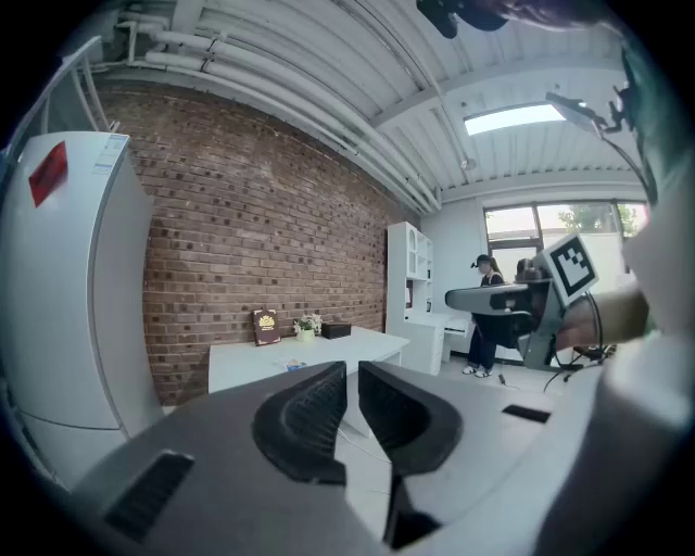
Question: Is it more than 4.6 metres from the camera to pixel (446,164)? True or false?
Answer: false

Question: Which of these is closer to the viewer: pixel (445,258) or pixel (338,244)?
Answer: pixel (338,244)

Question: what depth is pixel (492,242) at
(Unit: m) Just the number.
Answer: 2.21

Question: Where along the depth axis is pixel (318,383), counting from the camera, in m? Just the number.
Answer: 0.07

Question: What's the depth of pixel (367,197) in this frame, in m? Just the number.
Answer: 1.85

Question: What's the as-the-crow-flies distance from pixel (318,383) to pixel (492,242), in m? Just the number.
Answer: 3.30

Question: Say the depth of pixel (286,311). (Unit: m) Just the number.
Answer: 1.16

